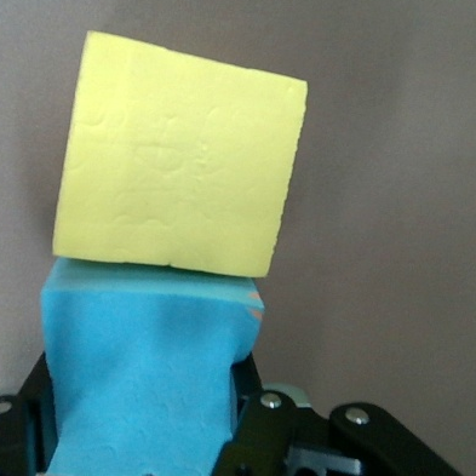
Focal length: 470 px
[request] Planning a pinch grasp: is the yellow block @ 181,148 narrower than the 100 millimeters finger gap?
[reply] yes
[request] How far apart, point to point, are the light blue block @ 145,342 and the yellow block @ 181,148? In millimeters, please. Tell me briefly.
[reply] ~53 millimeters
